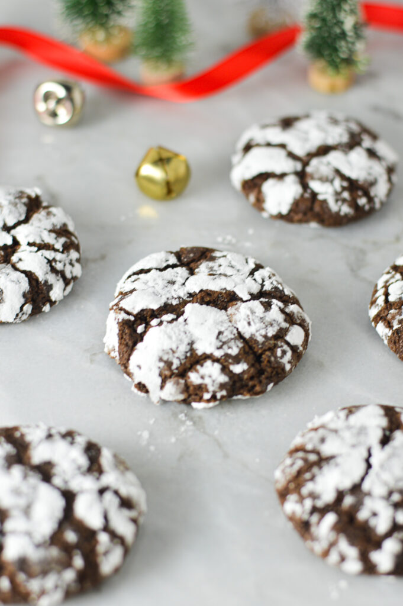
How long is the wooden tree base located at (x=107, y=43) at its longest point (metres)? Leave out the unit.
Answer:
0.023
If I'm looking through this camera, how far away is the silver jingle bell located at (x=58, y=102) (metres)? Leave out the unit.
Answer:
0.382
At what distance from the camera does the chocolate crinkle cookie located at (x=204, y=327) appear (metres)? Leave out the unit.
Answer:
0.308
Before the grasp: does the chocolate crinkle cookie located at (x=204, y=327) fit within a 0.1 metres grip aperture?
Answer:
Yes
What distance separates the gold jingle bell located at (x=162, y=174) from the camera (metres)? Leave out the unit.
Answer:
0.355
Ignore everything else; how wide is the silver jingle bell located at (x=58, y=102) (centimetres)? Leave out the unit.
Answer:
2.0
